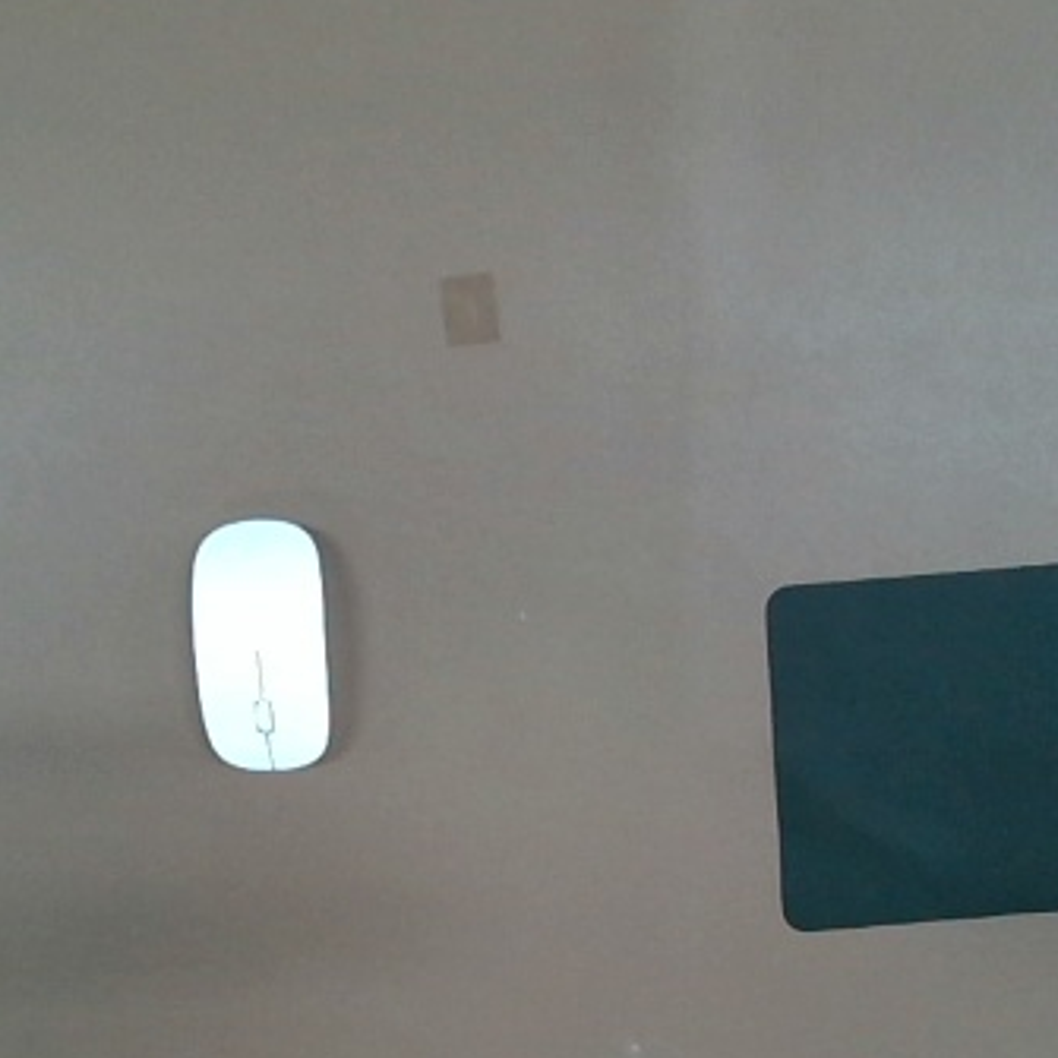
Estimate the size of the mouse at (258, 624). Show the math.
Real size ≈ 11.2 cm
Edge pixels: (253, 519), (266, 768)
Apparent size = sqrt((266 - 253)^2 + (768 - 519)^2) = 249 px
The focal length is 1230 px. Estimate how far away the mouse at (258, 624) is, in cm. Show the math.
Distance from the camera = focal length * real size / apparent size = 1230 * 11.2 / 249 = 55.3 cm
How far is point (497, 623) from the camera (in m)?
0.552
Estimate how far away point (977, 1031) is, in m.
0.581
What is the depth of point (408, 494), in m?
0.543
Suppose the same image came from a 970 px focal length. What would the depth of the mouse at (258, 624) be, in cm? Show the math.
Distance from the camera = focal length * real size / apparent size = 970 * 11.2 / 249 = 43.6 cm
